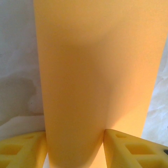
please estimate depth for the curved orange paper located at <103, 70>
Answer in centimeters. The distance between the lens and the curved orange paper located at <103, 70> is 8.2 cm.
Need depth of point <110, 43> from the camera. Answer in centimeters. The z-distance from the camera to point <110, 43> is 7.8 cm.
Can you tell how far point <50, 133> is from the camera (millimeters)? In camera coordinates, point <50, 133> has a depth of 85 mm.
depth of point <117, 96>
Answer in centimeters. Point <117, 96> has a depth from the camera of 9.6 cm.
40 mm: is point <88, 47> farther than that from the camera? yes
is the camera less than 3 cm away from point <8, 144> no
